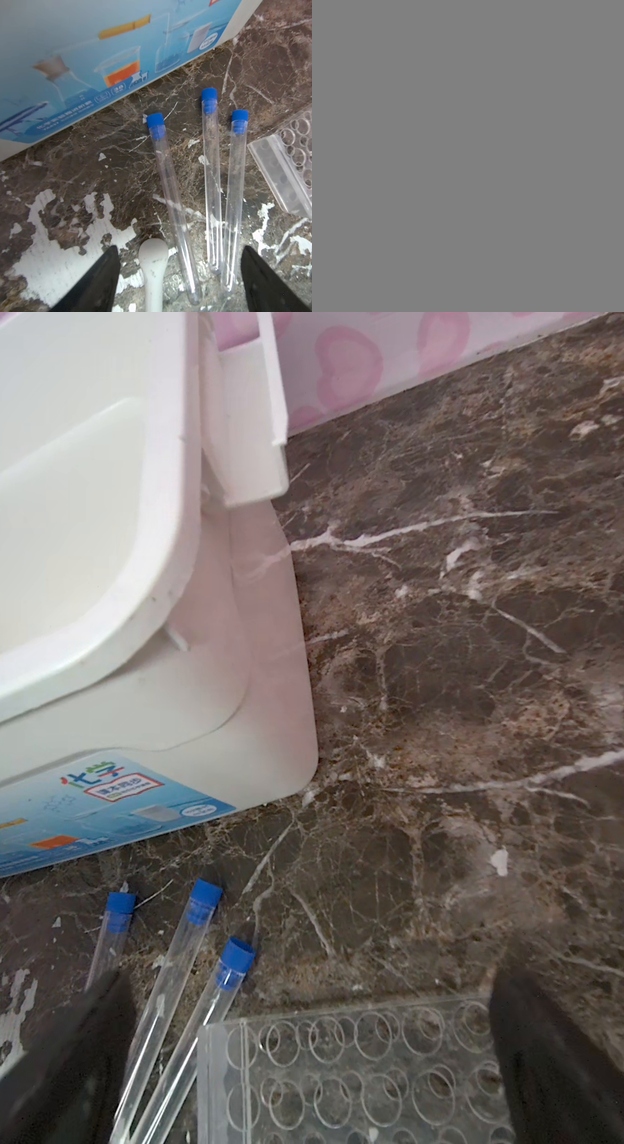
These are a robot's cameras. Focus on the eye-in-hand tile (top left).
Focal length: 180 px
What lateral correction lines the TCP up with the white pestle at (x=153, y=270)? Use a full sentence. The side offset from the fingertips to the white pestle at (x=153, y=270) works out to 0.7 inches to the left.
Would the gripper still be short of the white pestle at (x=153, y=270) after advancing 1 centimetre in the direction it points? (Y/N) Y
